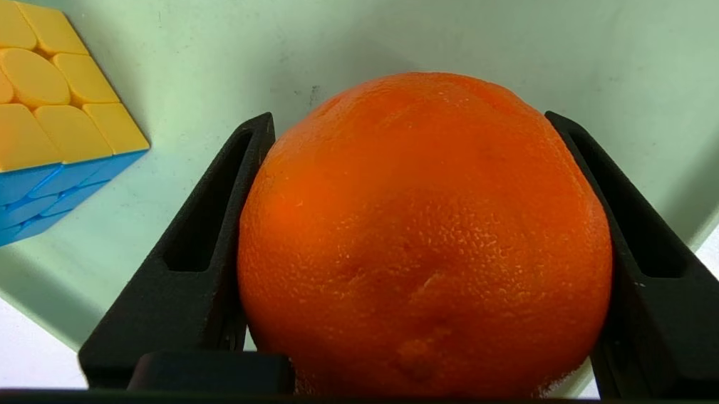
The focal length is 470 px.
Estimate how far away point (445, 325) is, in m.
0.071
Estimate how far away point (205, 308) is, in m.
0.075
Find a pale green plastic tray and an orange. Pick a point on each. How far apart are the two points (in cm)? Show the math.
Pale green plastic tray: pixel (622, 2), depth ≈ 13.3 cm
Orange: pixel (426, 246), depth ≈ 7.2 cm
Difference across the image ≈ 8.7 cm
Depth difference = 13.3 - 7.2 = 6.1 cm
Total distance = √(difference across the image² + depth difference²) = √(8.7² + 6.1²) = 10.6 cm
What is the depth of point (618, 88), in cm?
13.5
